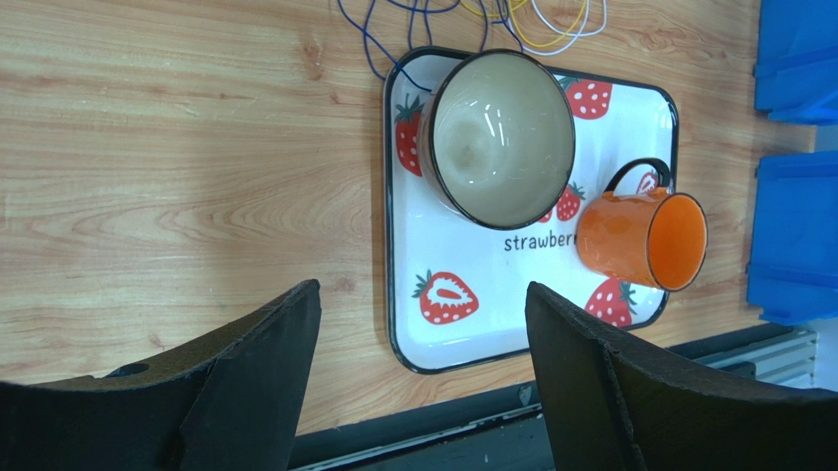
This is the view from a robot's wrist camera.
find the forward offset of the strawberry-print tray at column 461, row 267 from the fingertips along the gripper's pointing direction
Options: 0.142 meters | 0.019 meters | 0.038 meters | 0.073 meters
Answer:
0.142 meters
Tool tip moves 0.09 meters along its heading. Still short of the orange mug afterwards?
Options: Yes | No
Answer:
Yes
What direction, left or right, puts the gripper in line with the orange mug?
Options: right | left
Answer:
right
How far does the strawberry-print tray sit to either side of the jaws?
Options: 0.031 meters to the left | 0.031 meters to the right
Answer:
0.031 meters to the right
